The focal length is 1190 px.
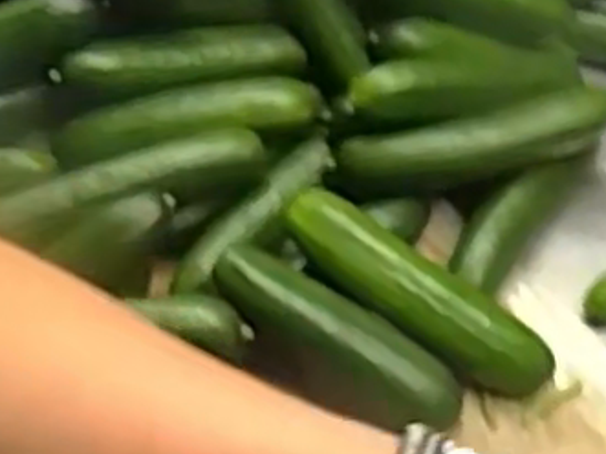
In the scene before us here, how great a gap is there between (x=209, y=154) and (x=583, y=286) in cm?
19.0

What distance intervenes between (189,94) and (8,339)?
24.3 cm

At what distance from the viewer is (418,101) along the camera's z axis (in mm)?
552

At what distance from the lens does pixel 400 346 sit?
20.26 inches

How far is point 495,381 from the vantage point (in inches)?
20.18

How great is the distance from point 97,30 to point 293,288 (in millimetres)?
160

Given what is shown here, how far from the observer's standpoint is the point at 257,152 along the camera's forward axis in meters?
0.564

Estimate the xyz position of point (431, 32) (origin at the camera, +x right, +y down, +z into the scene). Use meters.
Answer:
(0.063, -0.095, 0.582)

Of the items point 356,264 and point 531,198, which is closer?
point 356,264

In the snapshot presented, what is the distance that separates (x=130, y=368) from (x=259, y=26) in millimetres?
277

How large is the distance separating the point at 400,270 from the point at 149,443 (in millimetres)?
197

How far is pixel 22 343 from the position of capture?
0.357 metres

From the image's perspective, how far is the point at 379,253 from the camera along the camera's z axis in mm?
519

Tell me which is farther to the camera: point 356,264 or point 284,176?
point 284,176

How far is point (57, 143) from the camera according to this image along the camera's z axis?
0.566m

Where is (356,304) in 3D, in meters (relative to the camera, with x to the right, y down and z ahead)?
(0.023, 0.034, 0.519)

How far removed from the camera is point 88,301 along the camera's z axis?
375 millimetres

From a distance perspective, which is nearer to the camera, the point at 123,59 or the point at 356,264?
the point at 356,264

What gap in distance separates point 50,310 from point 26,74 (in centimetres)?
23.9

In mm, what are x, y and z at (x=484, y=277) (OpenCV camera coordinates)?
(85, 24, 557)

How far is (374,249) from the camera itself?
520 mm
